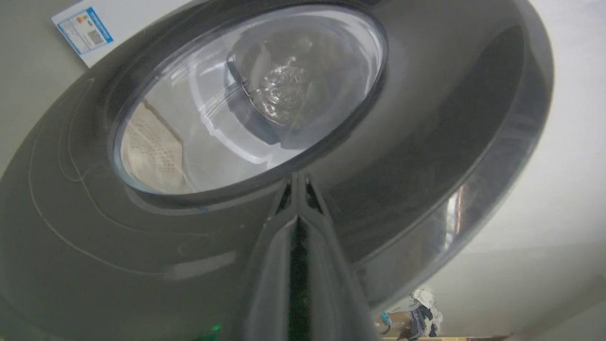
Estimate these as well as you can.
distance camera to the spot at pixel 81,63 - 508 millimeters
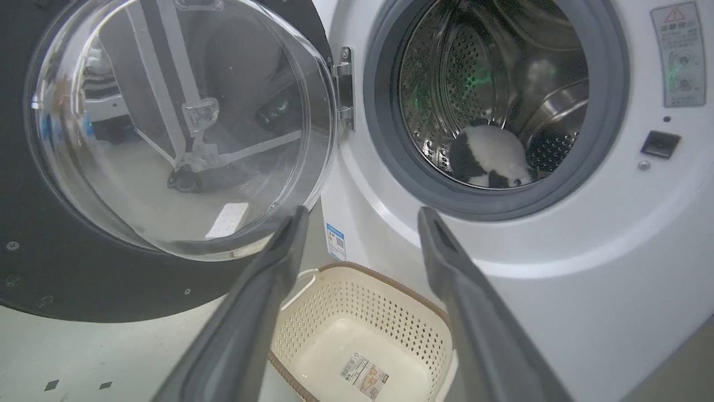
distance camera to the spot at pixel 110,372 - 543 millimeters
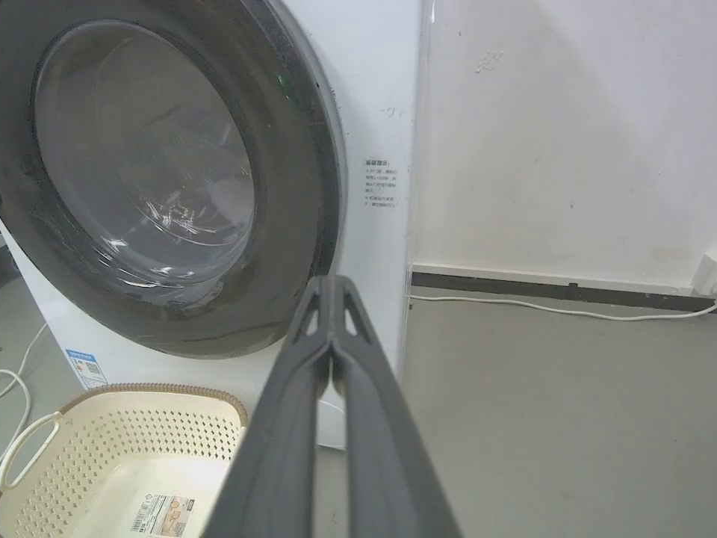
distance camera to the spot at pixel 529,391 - 741 millimeters
